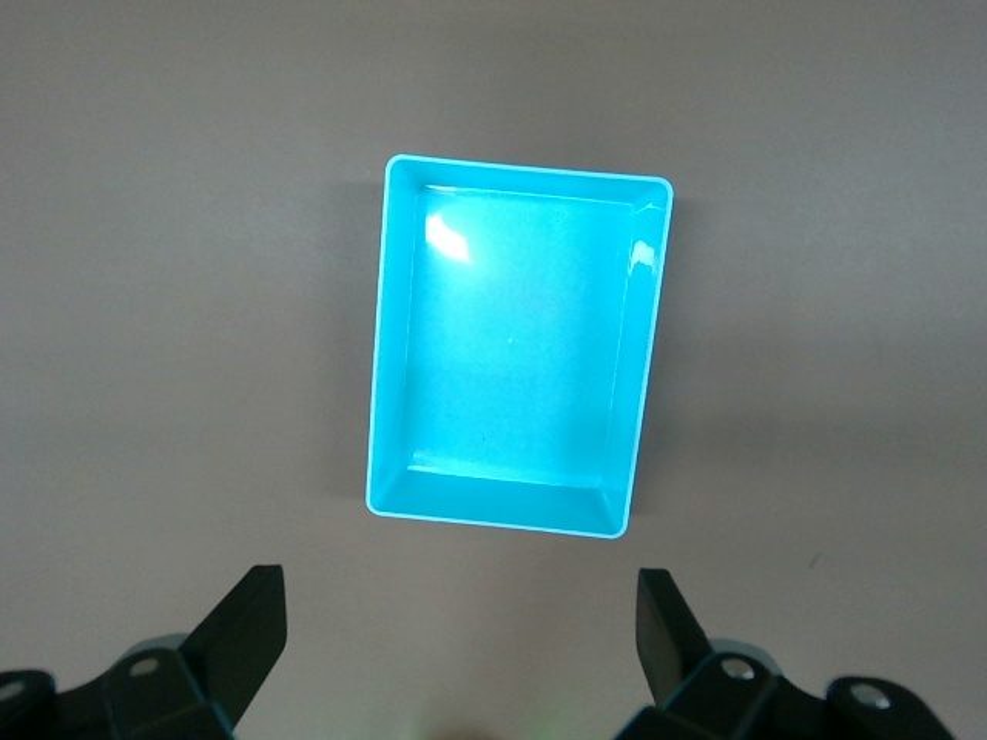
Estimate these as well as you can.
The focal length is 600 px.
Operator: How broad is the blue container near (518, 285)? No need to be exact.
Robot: 25cm
